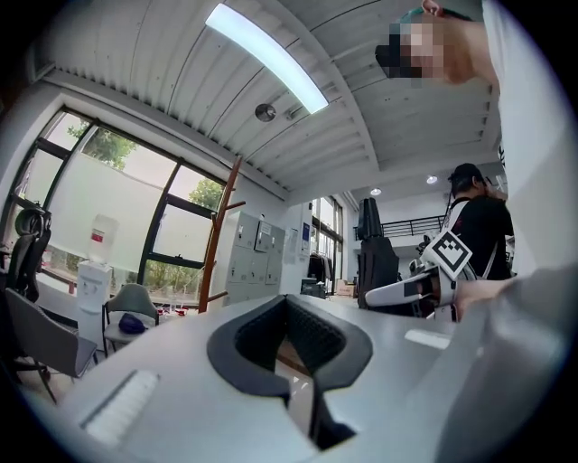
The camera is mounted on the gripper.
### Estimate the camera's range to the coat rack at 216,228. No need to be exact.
Approximately 52 cm

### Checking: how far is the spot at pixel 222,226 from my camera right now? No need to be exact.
Approximately 196 cm

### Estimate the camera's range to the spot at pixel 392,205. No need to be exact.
Approximately 628 cm

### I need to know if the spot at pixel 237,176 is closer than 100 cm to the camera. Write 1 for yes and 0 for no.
0

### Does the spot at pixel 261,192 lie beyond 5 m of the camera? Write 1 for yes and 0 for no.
0

